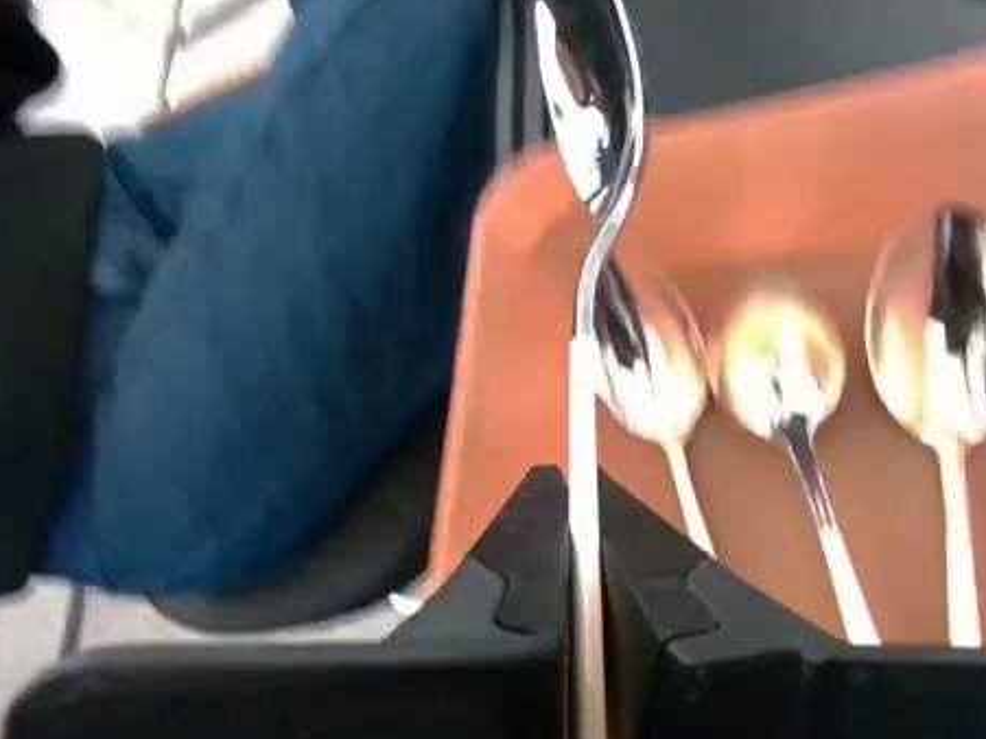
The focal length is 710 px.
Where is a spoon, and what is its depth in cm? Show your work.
Location: (947, 326)
Edges: (947, 208), (947, 608)
Apparent span = 608 - 208 = 400 px
Actual span ~ 9.0 cm
Depth = focal length * actual span / apparent span = 710 * 9.0 / 400 = 16.0 cm
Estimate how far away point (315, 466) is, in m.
0.44
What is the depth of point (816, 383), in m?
0.18
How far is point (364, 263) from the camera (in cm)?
34.7
